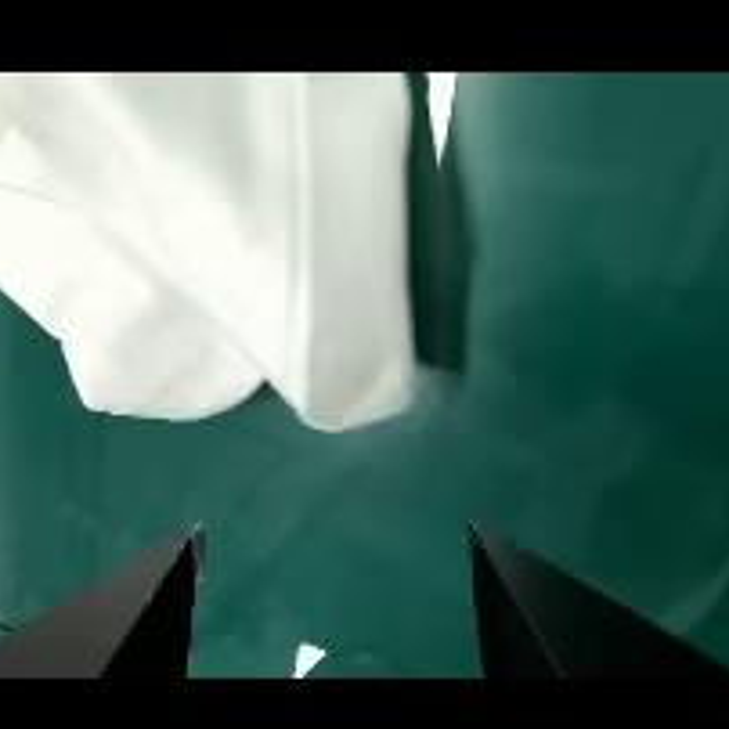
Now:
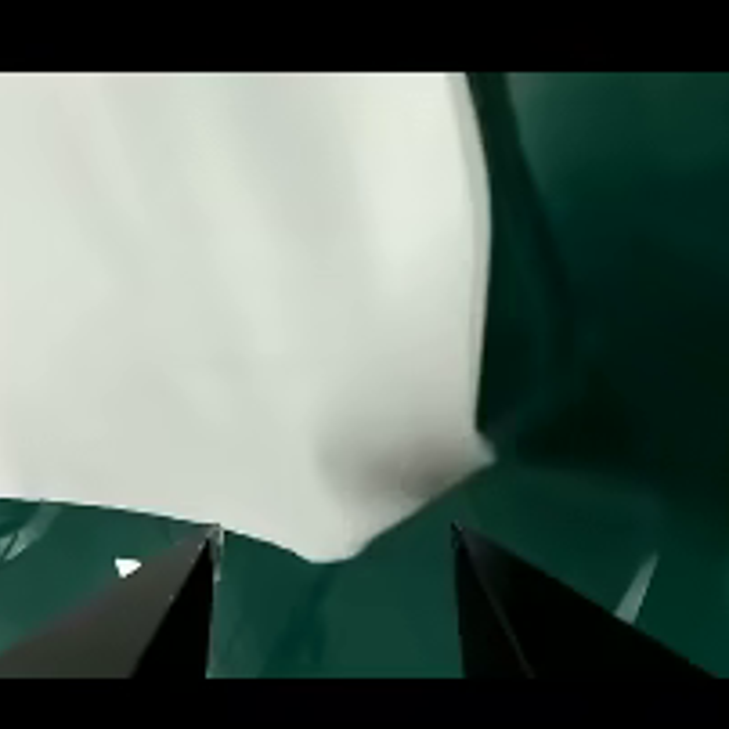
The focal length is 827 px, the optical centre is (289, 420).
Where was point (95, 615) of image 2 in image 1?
on the gripper
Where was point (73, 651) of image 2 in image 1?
on the gripper
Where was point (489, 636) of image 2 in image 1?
on the gripper
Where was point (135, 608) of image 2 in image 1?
on the gripper
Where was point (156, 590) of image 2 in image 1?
on the gripper
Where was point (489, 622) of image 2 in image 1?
on the gripper
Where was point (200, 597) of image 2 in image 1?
on the gripper
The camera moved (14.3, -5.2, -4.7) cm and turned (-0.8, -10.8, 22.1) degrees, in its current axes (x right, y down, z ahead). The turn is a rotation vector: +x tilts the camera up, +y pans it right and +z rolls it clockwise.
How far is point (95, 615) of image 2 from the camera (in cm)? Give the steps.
Match in image 1: it moves with the camera, so can't triangulate
Estimated depth ≈ 12.4 cm
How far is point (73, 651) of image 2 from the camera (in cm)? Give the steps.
Match in image 1: it moves with the camera, so can't triangulate
Estimated depth ≈ 11.2 cm
